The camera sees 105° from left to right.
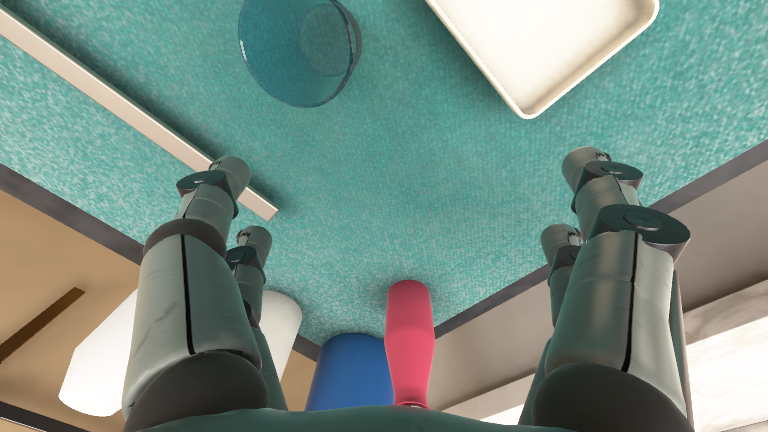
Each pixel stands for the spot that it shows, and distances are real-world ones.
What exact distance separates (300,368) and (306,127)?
1.518m

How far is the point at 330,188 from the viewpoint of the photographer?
286 mm

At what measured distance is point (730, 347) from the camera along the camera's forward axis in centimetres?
37.4

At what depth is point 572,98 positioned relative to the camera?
23.1cm

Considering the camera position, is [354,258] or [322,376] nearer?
[354,258]

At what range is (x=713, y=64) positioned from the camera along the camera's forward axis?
0.214 m

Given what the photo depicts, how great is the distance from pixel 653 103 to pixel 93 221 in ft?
1.836

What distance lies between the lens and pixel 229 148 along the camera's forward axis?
270 mm

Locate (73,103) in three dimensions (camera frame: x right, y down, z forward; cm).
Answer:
(-27.0, -9.8, 25.6)

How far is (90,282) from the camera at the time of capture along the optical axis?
109.2 centimetres

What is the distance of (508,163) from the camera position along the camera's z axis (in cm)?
26.3

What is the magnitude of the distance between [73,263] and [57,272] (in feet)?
0.174

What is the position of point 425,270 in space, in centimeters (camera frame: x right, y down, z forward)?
(4.7, 6.2, 33.6)

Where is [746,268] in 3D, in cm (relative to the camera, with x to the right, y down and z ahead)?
(49.8, 7.2, 40.4)

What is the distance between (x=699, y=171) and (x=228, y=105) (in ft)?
1.347

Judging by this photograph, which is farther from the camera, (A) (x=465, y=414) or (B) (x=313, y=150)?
(A) (x=465, y=414)

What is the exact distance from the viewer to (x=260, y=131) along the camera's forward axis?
0.260 m

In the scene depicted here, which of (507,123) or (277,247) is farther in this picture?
(277,247)

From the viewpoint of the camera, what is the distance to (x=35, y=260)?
3.353 ft

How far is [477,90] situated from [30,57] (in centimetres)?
36.0

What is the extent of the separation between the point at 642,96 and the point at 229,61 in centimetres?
32.2

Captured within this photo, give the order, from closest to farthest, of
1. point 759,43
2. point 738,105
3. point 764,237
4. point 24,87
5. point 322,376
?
point 759,43 < point 738,105 < point 24,87 < point 322,376 < point 764,237

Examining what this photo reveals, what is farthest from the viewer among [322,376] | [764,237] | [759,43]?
[764,237]
